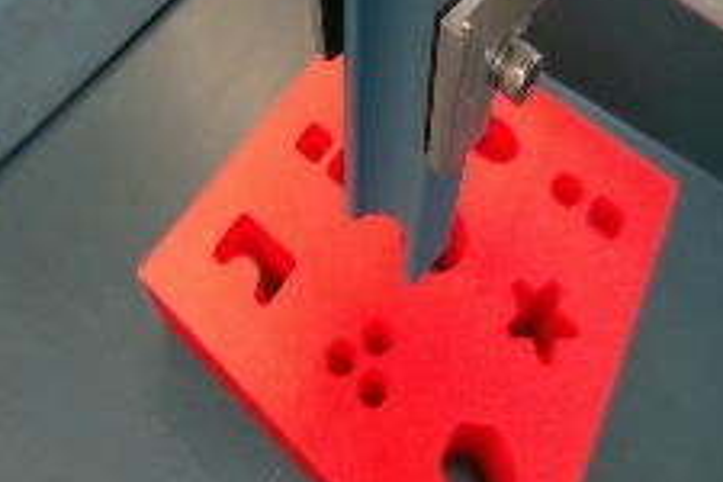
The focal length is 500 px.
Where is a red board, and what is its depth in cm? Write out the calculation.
Location: (499, 371)
Edges: (305, 468), (591, 125)
Apparent span = √((591 − 305)² + (468 − 125)²) = 447 px
Physical span ≈ 23.6 cm
Depth = focal length × physical span / apparent span = 500 × 23.6 / 447 = 26.4 cm
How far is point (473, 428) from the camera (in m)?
0.251
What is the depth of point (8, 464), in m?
0.273
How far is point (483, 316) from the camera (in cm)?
26.8
